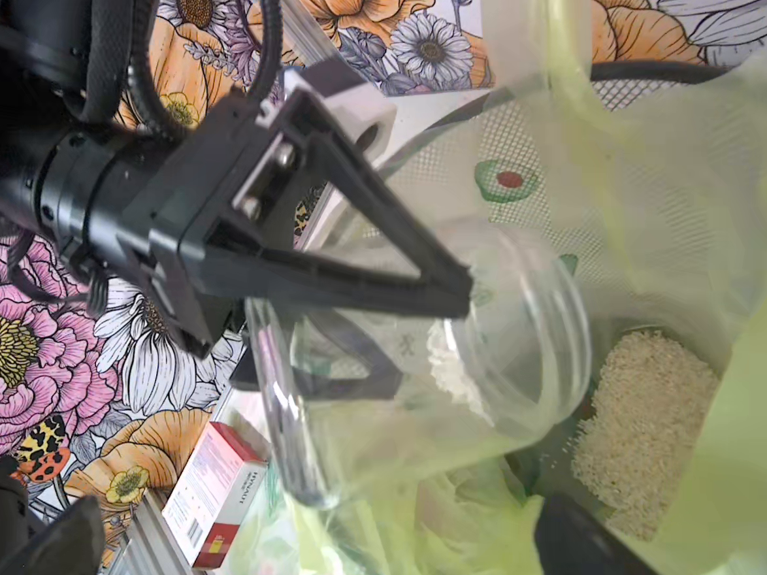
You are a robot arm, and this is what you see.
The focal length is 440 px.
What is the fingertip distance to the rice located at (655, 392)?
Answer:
35 cm
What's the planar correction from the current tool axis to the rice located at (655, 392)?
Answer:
right 25 cm, down 14 cm
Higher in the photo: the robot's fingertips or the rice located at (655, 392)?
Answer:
the rice located at (655, 392)
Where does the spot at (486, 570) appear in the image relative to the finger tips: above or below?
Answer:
below
